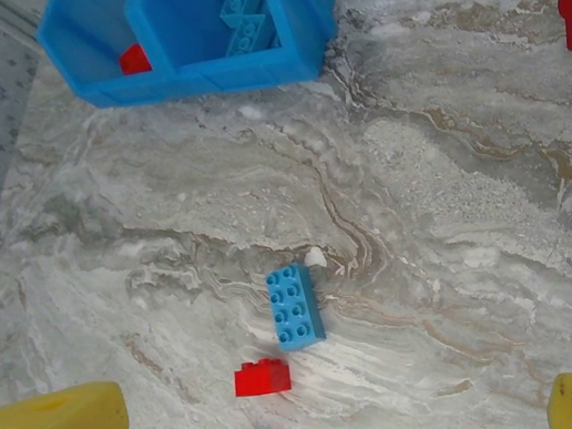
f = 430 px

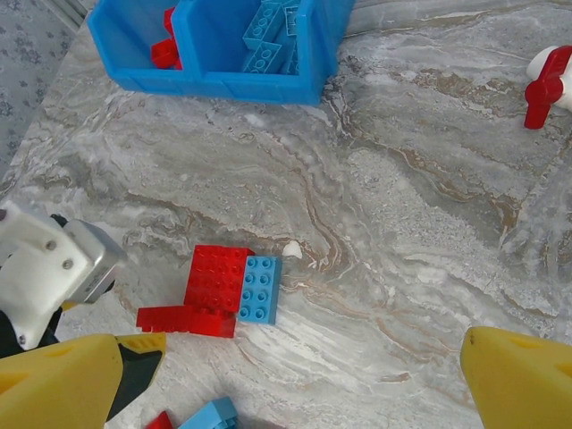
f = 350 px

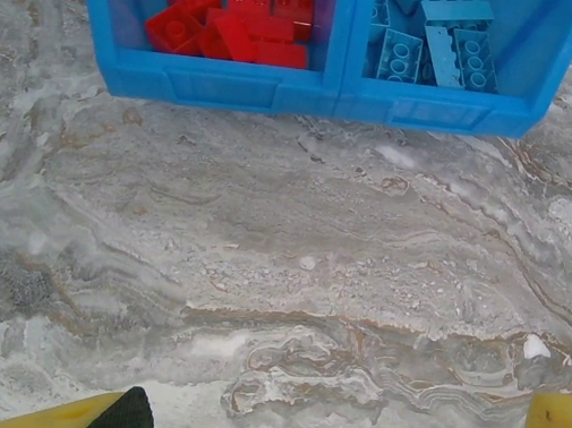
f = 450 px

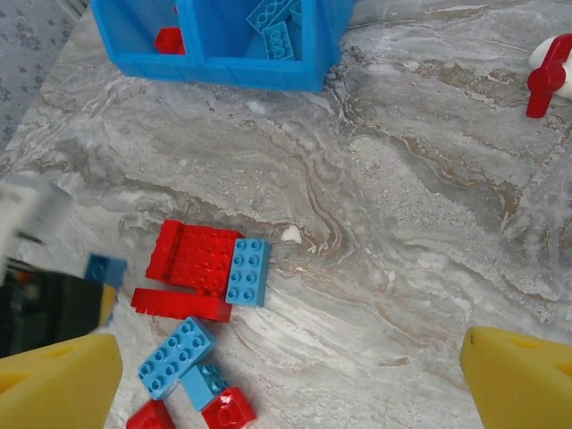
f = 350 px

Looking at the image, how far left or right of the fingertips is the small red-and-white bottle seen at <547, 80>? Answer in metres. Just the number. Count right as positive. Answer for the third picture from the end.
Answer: 0.217
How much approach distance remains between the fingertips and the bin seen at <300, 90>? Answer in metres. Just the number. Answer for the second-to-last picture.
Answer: 0.242
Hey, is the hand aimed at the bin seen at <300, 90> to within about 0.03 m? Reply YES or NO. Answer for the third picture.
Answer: NO
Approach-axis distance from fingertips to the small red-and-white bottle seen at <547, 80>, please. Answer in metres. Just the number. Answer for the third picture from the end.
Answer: 0.239
